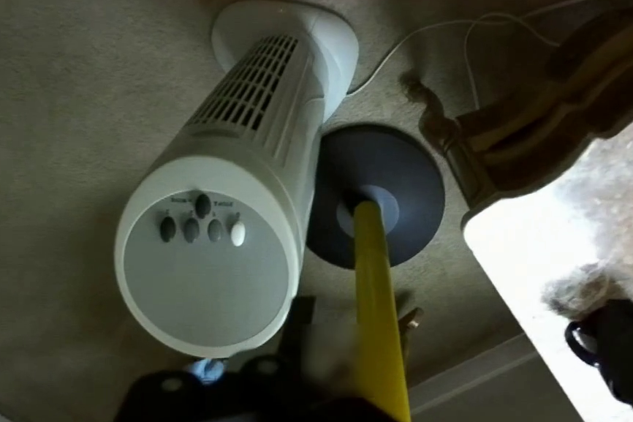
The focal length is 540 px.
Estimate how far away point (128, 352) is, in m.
1.42
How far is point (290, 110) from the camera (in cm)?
57.8
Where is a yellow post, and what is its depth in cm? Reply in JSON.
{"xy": [378, 361], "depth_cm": 72.7}
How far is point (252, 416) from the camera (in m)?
0.11
